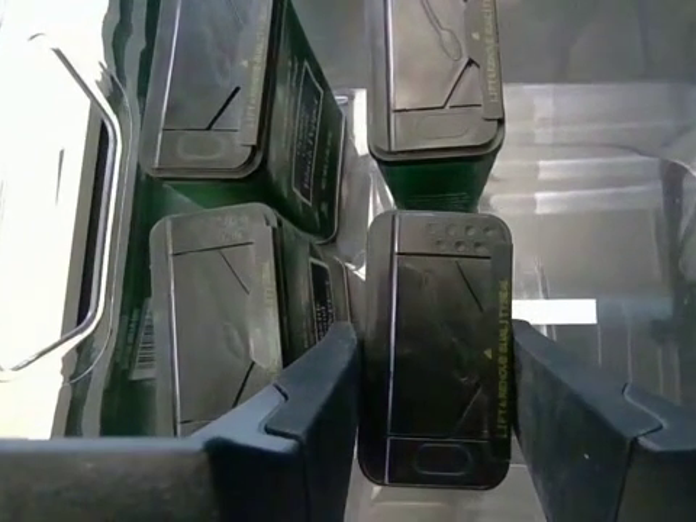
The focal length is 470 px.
How far off is the dark spice tin at 437,355 from the hand's fingertips? Answer in a sentence. -> The distance separating the dark spice tin at 437,355 from the fingertips is 16 millimetres.
